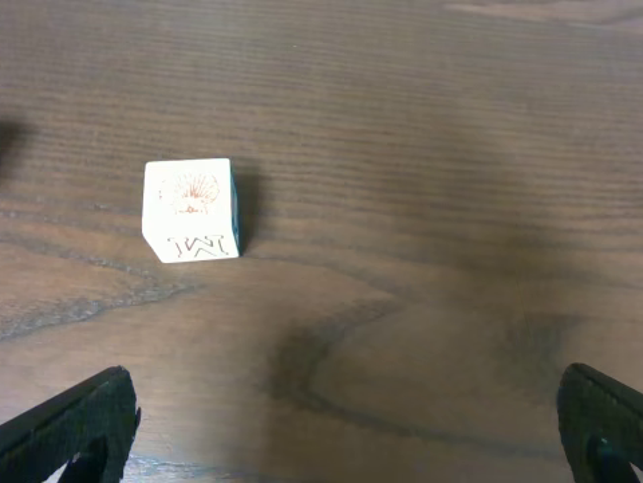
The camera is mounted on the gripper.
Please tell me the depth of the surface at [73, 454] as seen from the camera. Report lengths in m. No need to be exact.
about 0.08 m
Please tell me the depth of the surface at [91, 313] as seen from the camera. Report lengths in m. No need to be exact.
about 0.17 m
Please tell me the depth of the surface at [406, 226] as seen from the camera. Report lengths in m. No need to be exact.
about 0.19 m
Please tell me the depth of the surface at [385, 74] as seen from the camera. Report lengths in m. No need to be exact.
about 0.22 m
